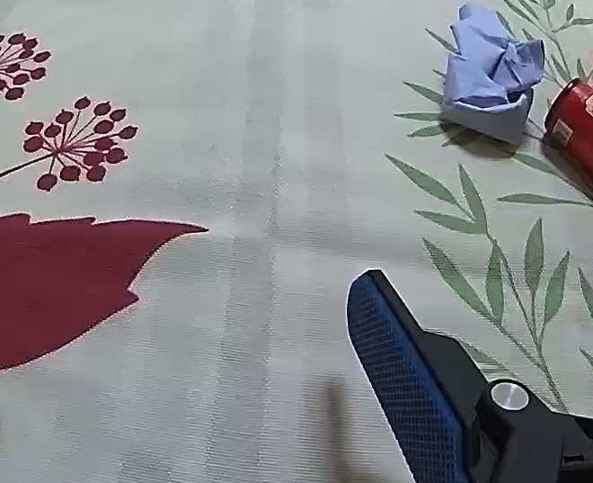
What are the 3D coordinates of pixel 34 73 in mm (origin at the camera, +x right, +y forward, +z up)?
(-102, 192, 65)

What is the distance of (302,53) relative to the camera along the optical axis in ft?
0.68

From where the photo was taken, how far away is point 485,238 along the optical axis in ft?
0.54

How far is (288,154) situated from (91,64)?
9.0 centimetres

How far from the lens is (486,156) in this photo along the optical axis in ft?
0.60

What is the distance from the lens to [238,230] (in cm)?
15.9

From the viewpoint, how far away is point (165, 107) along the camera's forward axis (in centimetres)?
18.5

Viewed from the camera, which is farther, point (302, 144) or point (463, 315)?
point (302, 144)

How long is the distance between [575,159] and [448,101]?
5.5cm

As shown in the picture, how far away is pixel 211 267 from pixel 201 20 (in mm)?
120

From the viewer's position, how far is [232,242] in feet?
0.51

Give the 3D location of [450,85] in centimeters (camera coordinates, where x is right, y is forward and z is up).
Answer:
(5.6, 18.5, 5.2)

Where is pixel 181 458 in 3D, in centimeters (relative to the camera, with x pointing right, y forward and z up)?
(-2.4, 12.2, -5.2)

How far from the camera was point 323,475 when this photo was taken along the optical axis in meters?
0.12

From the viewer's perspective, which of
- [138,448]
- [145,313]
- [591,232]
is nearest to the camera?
[138,448]

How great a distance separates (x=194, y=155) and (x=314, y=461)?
0.10m

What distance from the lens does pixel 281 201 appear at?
16.6cm

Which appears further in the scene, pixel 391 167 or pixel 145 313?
pixel 391 167

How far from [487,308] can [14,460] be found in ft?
0.42

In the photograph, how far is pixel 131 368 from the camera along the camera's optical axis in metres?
0.13

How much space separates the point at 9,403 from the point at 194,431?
0.05m

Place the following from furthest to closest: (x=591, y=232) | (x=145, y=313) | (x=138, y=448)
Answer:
(x=591, y=232) → (x=145, y=313) → (x=138, y=448)

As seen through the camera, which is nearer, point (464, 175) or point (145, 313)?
point (145, 313)
